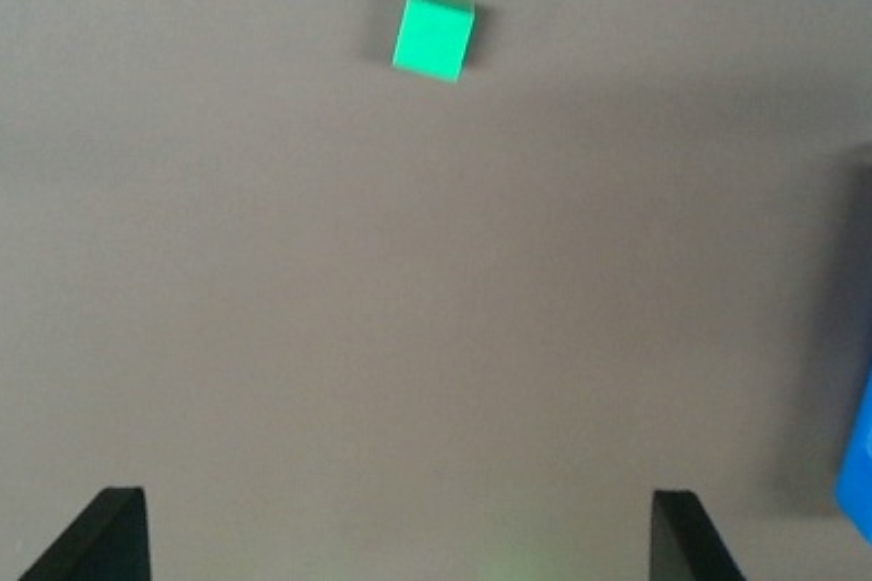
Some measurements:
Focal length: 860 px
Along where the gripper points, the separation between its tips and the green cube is 283 mm.
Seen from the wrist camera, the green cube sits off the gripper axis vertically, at 137 mm up.
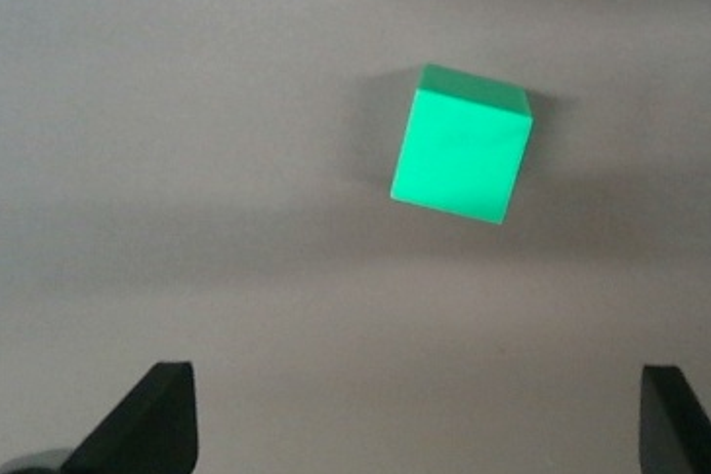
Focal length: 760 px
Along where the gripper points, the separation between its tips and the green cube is 54 mm.
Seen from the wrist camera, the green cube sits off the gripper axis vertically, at 57 mm up.
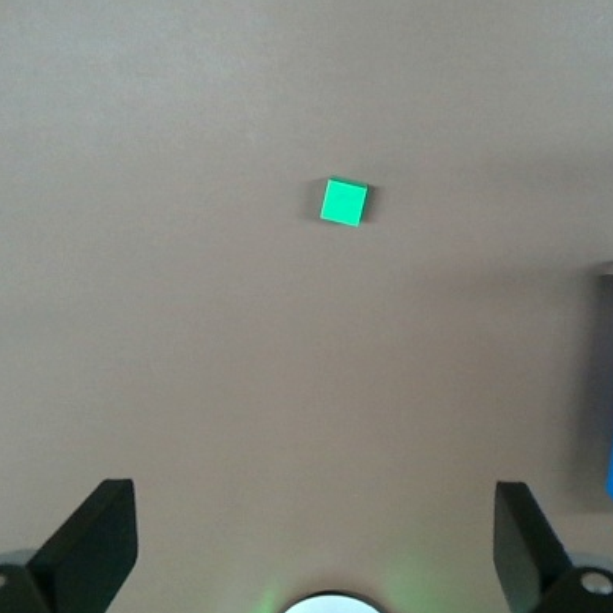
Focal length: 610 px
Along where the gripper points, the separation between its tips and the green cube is 395 mm.
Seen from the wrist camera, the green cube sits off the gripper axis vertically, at 108 mm up.
